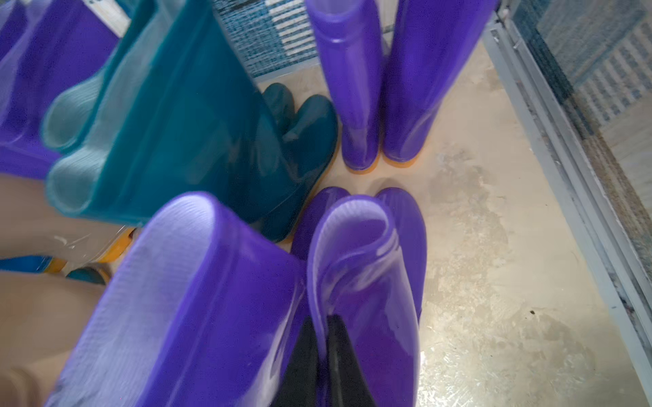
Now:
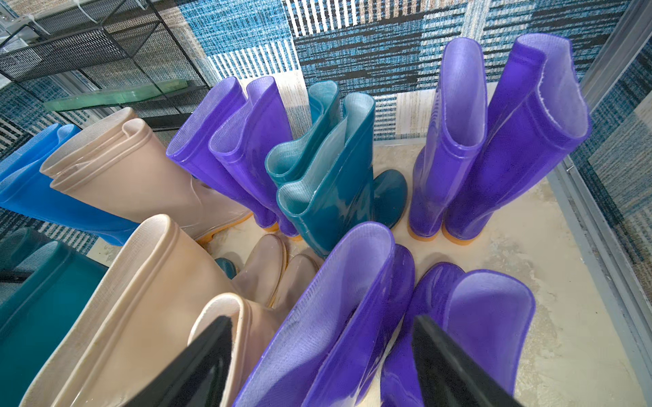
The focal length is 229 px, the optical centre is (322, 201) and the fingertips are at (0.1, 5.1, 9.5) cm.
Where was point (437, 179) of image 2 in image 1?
[335, 89]
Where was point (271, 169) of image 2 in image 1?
[55, 137]
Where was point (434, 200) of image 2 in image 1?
[349, 122]
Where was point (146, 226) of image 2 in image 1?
out of view
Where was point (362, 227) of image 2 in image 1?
[166, 210]
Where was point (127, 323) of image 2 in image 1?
out of view
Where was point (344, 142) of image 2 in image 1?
[148, 59]
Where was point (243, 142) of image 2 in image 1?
[21, 102]
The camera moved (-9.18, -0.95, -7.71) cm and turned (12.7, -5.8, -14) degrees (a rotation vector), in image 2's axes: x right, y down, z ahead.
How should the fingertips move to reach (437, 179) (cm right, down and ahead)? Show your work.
Same point in image 1: (335, 89)
Lens distortion: small
Without the rotation = (335, 89) rotated by (-12.7, 5.8, 14) degrees = (376, 154)
Parallax in x = 376 - 437 = -61 px
Pixels from centre = 376 - 322 = 54 px
Depth = (focal length * move right - pixels from centre * move ahead) / parallax = (229 * (-9.18) - 54 * (-7.71)) / (-61) = (-2102.22 - (-416.34)) / (-61) = -1685.88 / (-61) = 27.6 cm
Right of the camera ~ 14.0 cm
Down from the camera ~ -2.4 cm
Offset = (right, down, depth) - fingertips = (14.0, -2.4, 27.6) - (0.1, 5.1, 9.5) = (13.9, -7.5, 18.1) cm
Is that point where the fingertips would close? no
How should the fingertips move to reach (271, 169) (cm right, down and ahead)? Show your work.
Same point in image 1: (55, 137)
Lens distortion: small
Without the rotation = (55, 137) rotated by (-12.7, 5.8, 14) degrees = (130, 142)
Parallax in x = 130 - 271 = -141 px
Pixels from centre = 130 - 322 = -192 px
Depth = (focal length * move right - pixels from centre * move ahead) / parallax = (229 * (-9.18) - (-192) * (-7.71)) / (-141) = (-2102.22 - 1480.32) / (-141) = -3582.54 / (-141) = 25.4 cm
Right of the camera ~ -5.6 cm
Down from the camera ~ -3.3 cm
Offset = (right, down, depth) - fingertips = (-5.6, -3.3, 25.4) - (0.1, 5.1, 9.5) = (-5.7, -8.4, 15.9) cm
Is that point where the fingertips would close? no
